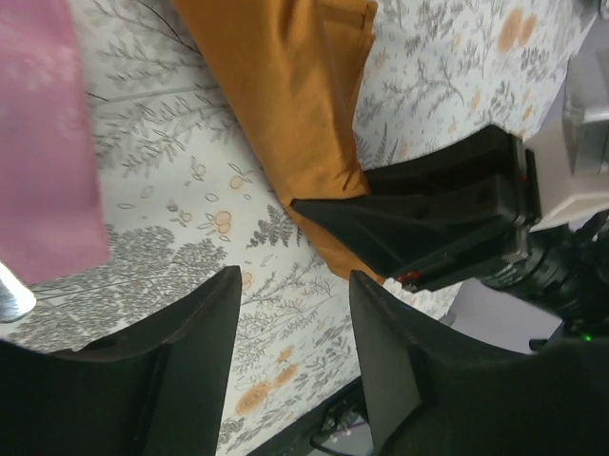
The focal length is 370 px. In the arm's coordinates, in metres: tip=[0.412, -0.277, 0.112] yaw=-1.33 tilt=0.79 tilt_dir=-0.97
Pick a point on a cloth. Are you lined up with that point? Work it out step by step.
Cloth: at (286, 59)
Spot straight below the gripper: (183, 195)
Error right in the picture ≈ 0.035 m
Error up in the picture ≈ 0.070 m
Picture right, in the arm's axes = (cos(yaw), sin(yaw)) = (cos(-1.33), sin(-1.33)) = (0.238, -0.971)
Picture up, in the arm's axes = (-sin(yaw), cos(yaw)) = (0.971, 0.238)
Move = error right · picture right + error up · picture up = 0.035 · (0.238, -0.971) + 0.070 · (0.971, 0.238) = (0.076, -0.017) m
Target = tip + move = (0.412, -0.277) + (0.076, -0.017) = (0.488, -0.294) m
Length of the move = √(0.076² + (-0.017)²) = 0.078 m
Lined up (within 0.02 m)? 0.078 ≥ 0.02, so no
